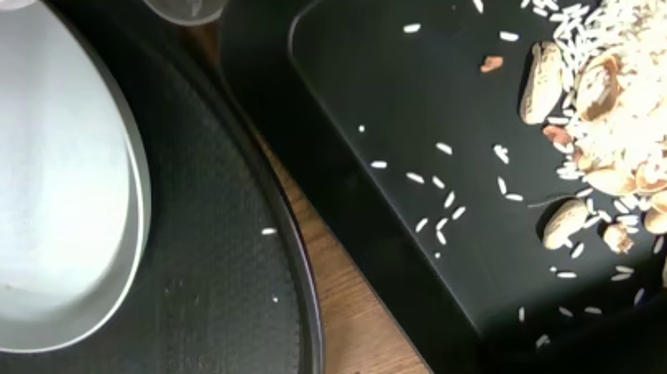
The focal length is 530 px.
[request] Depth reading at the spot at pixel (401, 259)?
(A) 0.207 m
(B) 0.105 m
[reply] A
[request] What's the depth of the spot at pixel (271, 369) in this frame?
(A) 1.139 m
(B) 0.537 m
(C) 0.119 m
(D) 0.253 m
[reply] D
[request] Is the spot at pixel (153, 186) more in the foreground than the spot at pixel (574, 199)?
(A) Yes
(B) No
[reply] B
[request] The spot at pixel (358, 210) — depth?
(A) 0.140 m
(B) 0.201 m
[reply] B
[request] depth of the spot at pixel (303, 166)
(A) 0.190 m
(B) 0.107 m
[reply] A
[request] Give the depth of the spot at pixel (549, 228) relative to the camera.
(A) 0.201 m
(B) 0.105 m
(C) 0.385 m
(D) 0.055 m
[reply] A
